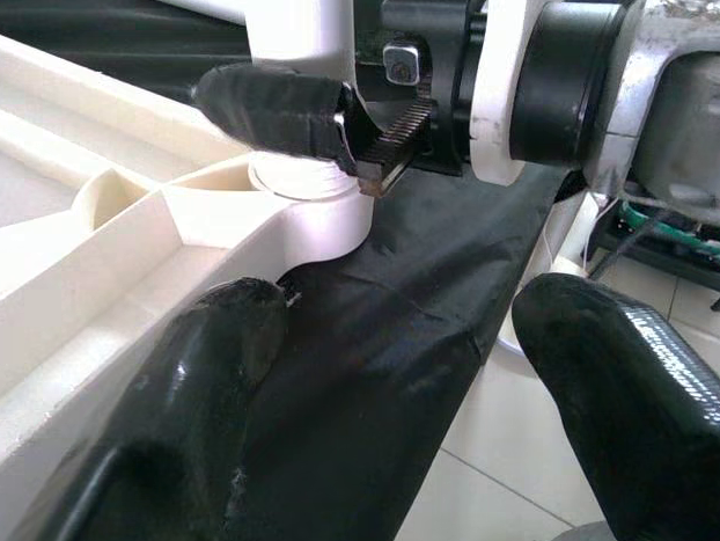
> What's the z-distance of the spot at (490,82) from the camera?
Around 4.8 inches
> Distance of the spot at (615,79) from the lens?
Around 4.8 inches
> Camera-to-spot at (254,282) range?
Around 3.8 inches
